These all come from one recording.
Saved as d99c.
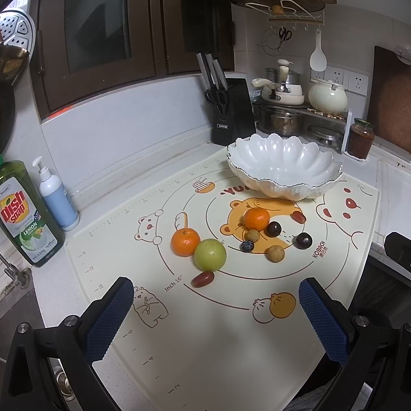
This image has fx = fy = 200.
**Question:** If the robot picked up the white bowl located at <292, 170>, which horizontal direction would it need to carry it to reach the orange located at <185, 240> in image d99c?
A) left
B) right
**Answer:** A)

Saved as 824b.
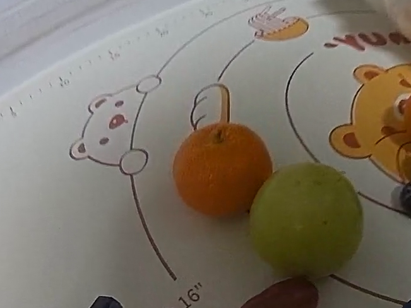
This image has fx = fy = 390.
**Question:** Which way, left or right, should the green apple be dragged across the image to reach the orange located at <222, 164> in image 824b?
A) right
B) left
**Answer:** B)

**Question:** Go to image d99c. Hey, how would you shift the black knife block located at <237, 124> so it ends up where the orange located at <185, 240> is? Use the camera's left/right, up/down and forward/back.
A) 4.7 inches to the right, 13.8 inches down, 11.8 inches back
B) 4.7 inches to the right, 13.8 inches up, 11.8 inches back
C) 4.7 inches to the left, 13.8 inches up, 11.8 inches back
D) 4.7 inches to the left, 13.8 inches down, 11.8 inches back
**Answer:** D)

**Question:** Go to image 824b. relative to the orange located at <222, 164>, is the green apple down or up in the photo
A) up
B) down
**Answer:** B)

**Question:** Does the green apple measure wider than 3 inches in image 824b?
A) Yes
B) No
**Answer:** B)

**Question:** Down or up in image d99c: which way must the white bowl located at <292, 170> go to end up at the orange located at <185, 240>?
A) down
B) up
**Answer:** A)

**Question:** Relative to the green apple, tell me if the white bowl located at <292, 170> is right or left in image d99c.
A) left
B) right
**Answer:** B)

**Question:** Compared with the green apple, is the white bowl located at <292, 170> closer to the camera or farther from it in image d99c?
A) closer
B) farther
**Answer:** B)

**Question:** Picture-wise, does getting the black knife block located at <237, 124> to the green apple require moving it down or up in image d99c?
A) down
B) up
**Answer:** A)

